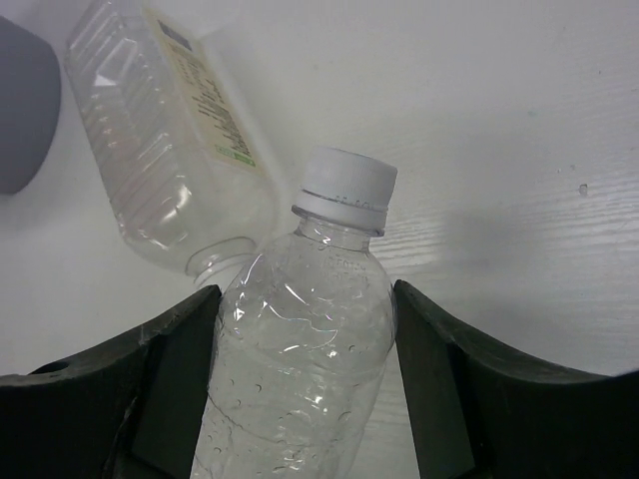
point [247, 41] minus point [182, 91] depth (millimetres)	68
distance from point [616, 343] to point [271, 286] (millimetres)	155
point [289, 371] depth (from camera) (millimetres)	136
point [247, 41] to point [289, 371] straight line (millimetres)	264
straight-line distance point [182, 91] to point [191, 443] (millimetres)	197
distant one of point [191, 443], point [616, 343]	point [616, 343]
camera distance difference point [453, 228] vs point [271, 286] (millimetres)	73
